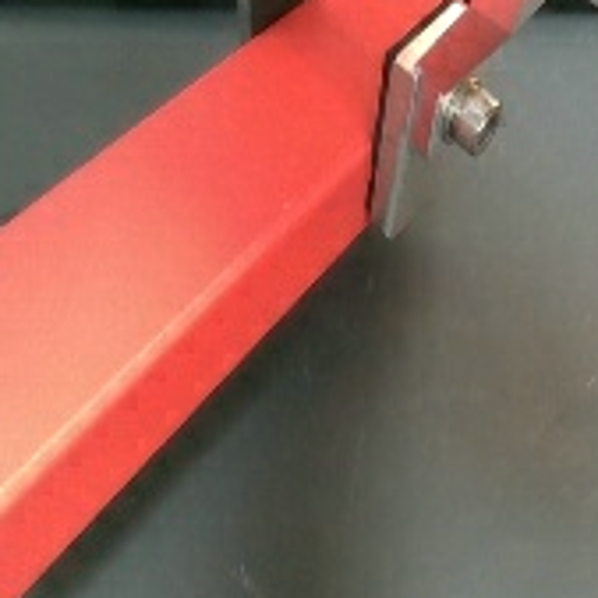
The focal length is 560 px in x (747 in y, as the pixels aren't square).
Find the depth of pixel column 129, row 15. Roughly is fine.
23 centimetres
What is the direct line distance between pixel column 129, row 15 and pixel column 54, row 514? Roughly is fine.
17 centimetres
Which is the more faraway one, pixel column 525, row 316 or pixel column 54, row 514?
Pixel column 525, row 316
